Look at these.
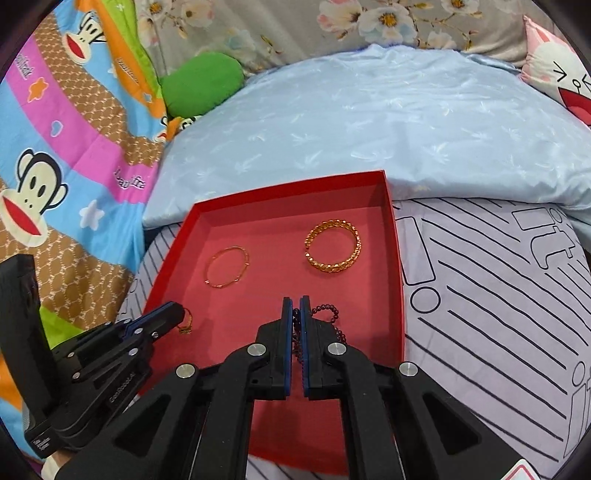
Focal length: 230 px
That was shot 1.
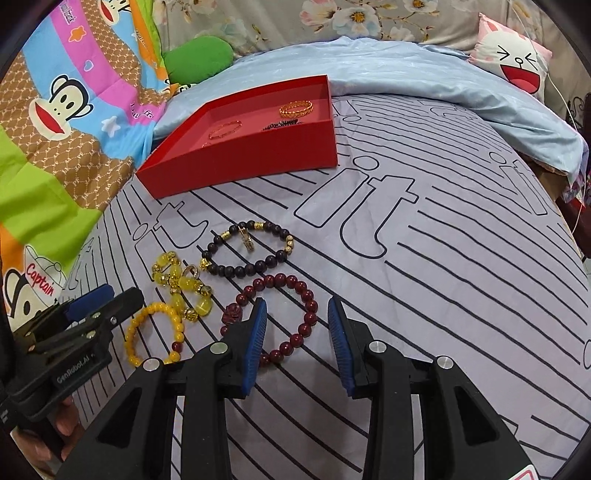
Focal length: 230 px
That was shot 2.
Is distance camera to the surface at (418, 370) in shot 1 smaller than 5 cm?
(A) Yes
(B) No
B
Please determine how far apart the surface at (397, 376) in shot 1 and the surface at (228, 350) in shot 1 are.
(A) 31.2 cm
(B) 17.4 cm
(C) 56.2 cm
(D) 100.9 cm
B
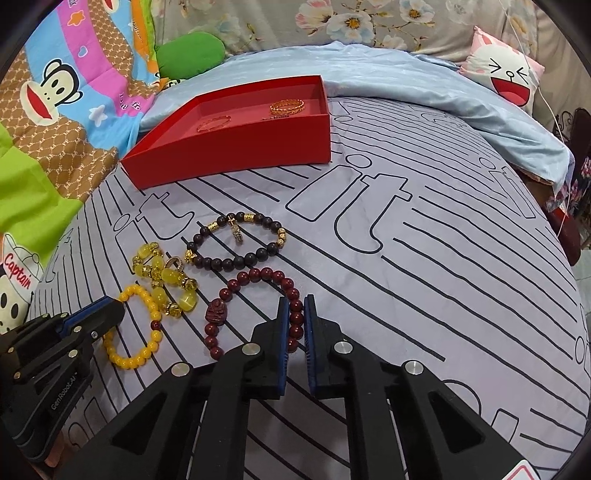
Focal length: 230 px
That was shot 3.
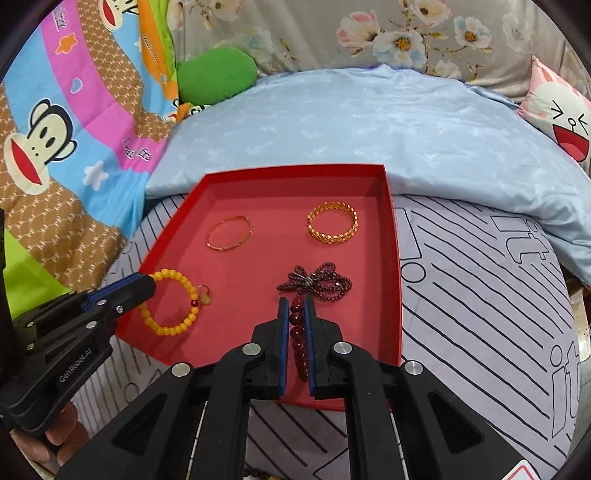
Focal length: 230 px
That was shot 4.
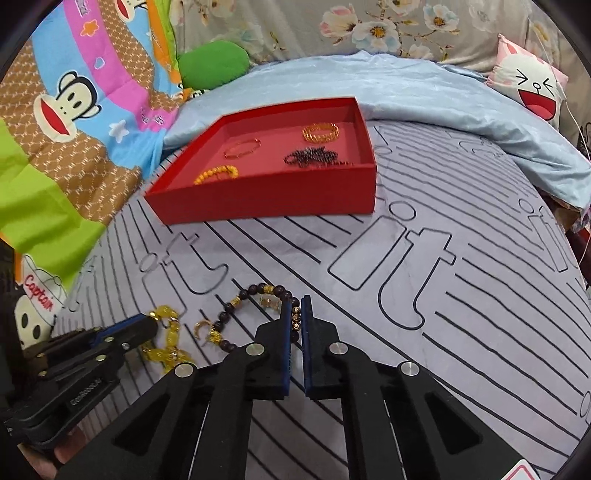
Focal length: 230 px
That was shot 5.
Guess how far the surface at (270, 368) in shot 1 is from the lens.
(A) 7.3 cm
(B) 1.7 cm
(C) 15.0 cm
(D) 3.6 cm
A
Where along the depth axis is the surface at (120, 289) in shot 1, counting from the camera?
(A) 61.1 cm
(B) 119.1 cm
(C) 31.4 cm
C
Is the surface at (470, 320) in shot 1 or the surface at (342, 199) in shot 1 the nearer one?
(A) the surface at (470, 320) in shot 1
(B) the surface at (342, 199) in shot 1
A
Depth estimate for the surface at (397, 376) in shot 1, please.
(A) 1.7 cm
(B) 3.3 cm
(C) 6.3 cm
C
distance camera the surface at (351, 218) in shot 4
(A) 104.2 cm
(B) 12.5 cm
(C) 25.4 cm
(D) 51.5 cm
C
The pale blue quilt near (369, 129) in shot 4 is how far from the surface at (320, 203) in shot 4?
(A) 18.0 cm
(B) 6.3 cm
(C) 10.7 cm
A
